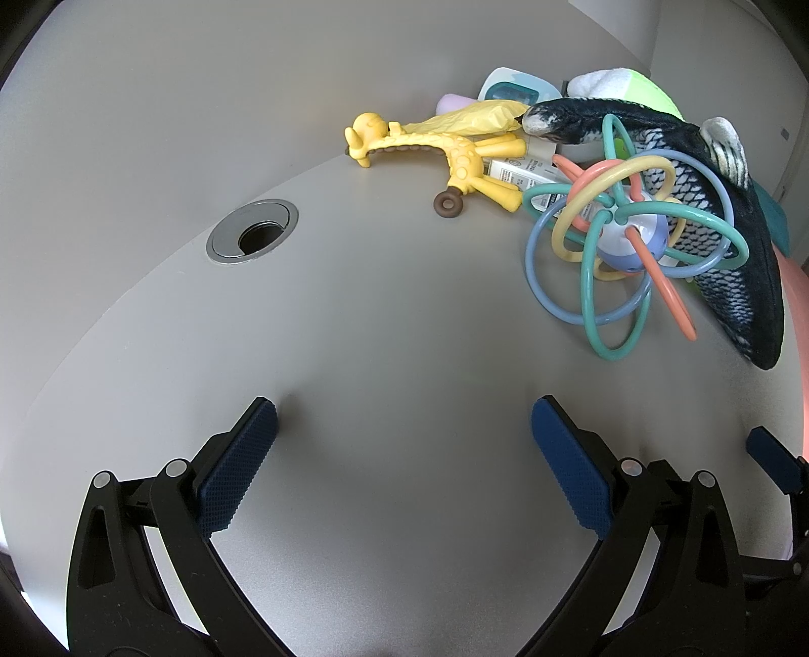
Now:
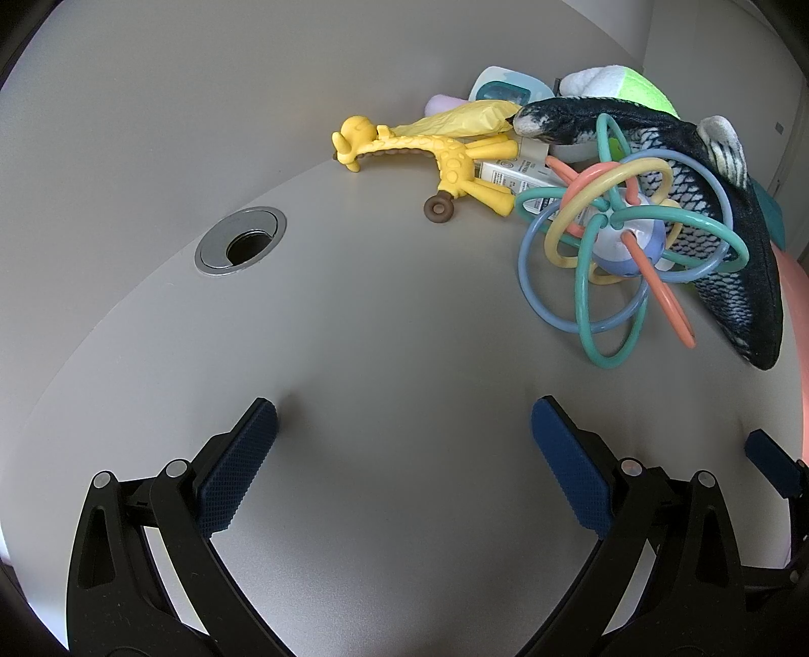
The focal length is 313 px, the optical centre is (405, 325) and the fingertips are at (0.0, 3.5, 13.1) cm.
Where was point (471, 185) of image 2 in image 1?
[480, 181]
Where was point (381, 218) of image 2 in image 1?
[392, 211]
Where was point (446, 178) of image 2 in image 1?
[455, 174]
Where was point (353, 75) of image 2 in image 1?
[365, 73]
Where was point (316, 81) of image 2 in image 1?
[330, 79]
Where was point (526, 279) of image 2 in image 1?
[532, 273]
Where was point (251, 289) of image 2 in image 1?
[258, 283]
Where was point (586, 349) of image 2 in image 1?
[591, 341]
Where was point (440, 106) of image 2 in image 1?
[450, 105]
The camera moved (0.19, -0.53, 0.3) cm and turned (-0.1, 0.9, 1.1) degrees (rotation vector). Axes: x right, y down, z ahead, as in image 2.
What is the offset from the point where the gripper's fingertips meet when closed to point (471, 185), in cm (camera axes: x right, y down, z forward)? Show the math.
Same point in image 1: (480, 181)
Lens distortion: too large to triangulate
Estimated depth ≈ 17.0 cm
Right of the camera ≈ 4.0 cm
Down from the camera ≈ -8.4 cm
From the fingertips = (right, down, depth) − fingertips = (4.0, -8.4, 17.0) − (0.0, 3.5, 13.1) = (4.0, -11.9, 3.9) cm
Is that point where the fingertips would close? no
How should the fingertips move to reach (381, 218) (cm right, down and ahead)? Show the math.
Same point in image 1: (392, 211)
Lens distortion: small
Without the rotation = (392, 211) rotated by (0.1, -0.9, -1.1) degrees = (385, 211)
Disparity in y = 211 − 218 = -7 px, too small to triangulate
Estimated depth ≈ 17.8 cm
Right of the camera ≈ -1.4 cm
Down from the camera ≈ -6.4 cm
From the fingertips = (right, down, depth) − fingertips = (-1.4, -6.4, 17.8) − (0.0, 3.5, 13.1) = (-1.4, -9.9, 4.7) cm
Is that point where the fingertips would close? no
